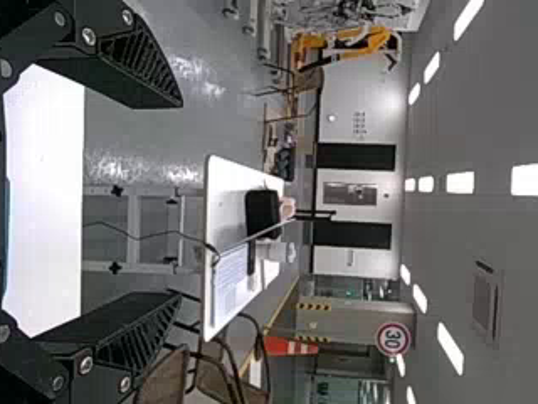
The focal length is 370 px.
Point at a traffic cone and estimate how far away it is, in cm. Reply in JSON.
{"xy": [283, 347], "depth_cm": 461.4}
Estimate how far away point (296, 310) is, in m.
7.996
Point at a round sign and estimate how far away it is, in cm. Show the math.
Location: (394, 337)
Endpoints: (377, 340), (409, 340)
Apparent span = 409 - 377 = 32 px
True span ≈ 41.4 cm
Depth = focal length × true span / apparent span = 370 × 41.4 / 32 = 478.7 cm
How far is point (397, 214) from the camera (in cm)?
955.5
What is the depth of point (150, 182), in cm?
207.1
